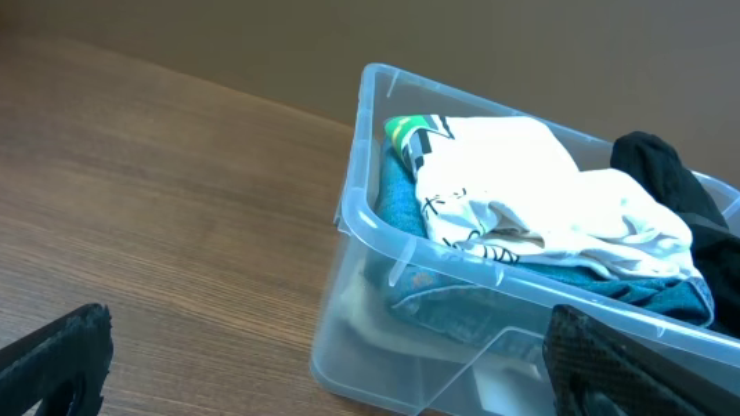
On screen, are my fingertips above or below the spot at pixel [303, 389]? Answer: In the 2D image, the fingertips are above the spot at pixel [303, 389].
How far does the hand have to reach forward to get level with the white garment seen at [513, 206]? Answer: 5.4 in ahead.
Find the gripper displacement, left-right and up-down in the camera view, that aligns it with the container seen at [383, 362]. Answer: Roughly 1.2 in right and 5.4 in down.
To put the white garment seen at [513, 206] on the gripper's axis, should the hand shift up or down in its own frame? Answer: To aim directly at the white garment seen at [513, 206], the end effector must shift, in its own frame, down.
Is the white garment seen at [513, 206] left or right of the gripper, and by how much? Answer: Looks like 3.9 in right.
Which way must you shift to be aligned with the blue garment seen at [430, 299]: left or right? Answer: Right, I think.
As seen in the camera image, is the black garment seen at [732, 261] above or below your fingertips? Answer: The black garment seen at [732, 261] appears above the fingertips in the camera image.
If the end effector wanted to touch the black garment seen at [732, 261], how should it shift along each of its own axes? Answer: It's 10.9 in right, 4.8 in down and 7.0 in forward.
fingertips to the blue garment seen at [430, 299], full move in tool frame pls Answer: Using the gripper's own axes, the move from the fingertips to the blue garment seen at [430, 299] is 1.9 in right, 3.2 in down and 3.8 in forward.
